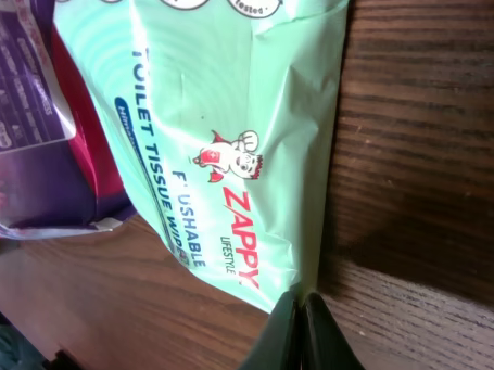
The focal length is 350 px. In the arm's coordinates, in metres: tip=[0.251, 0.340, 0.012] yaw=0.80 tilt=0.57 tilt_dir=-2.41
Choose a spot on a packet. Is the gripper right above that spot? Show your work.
Packet: pixel (210, 63)
Spot straight below the gripper: (336, 271)
Error right in the image ~ -0.022 m
Error up in the image ~ 0.062 m
Image right, in the arm's axes = (cos(yaw), sin(yaw)) = (cos(0.80), sin(0.80)) = (0.697, 0.717)
Image up, in the arm's axes = (-sin(yaw), cos(yaw)) = (-0.717, 0.697)
Move = error right * image right + error up * image up = -0.022 * (0.697, 0.717) + 0.062 * (-0.717, 0.697) = (-0.060, 0.027) m
New position = tip + move = (0.251, 0.340) + (-0.060, 0.027) = (0.191, 0.367) m
Distance to move = sqrt((-0.060)**2 + 0.027**2) = 0.066 m
Lined up (within 0.02 m)? 0.066 >= 0.02, so no
